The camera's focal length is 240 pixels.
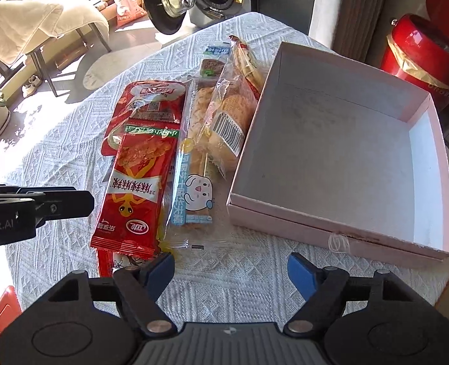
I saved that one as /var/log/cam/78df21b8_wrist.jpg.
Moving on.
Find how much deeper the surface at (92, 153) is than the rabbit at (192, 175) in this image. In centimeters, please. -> 5.6
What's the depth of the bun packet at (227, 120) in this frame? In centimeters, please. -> 19.7
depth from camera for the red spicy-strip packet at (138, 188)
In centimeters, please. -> 22.2
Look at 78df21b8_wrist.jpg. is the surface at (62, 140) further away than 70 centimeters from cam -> no
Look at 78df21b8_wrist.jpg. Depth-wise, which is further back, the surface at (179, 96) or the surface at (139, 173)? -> surface at (179, 96)
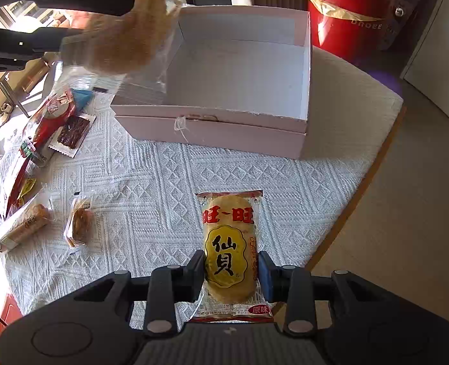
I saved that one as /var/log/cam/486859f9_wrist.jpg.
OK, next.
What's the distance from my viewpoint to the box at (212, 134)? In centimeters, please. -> 23.7
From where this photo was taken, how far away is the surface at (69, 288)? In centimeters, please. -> 22.9
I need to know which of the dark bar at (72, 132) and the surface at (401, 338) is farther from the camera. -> dark bar at (72, 132)
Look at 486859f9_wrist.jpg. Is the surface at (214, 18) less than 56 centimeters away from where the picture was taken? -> yes
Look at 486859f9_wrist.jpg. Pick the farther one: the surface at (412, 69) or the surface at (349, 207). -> surface at (412, 69)
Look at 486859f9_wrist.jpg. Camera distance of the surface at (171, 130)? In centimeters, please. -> 24.6
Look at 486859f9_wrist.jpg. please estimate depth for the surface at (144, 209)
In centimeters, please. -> 25.1
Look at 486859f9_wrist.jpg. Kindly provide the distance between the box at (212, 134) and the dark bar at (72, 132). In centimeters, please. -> 23.3
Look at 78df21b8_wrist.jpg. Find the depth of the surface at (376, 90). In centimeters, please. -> 24.3
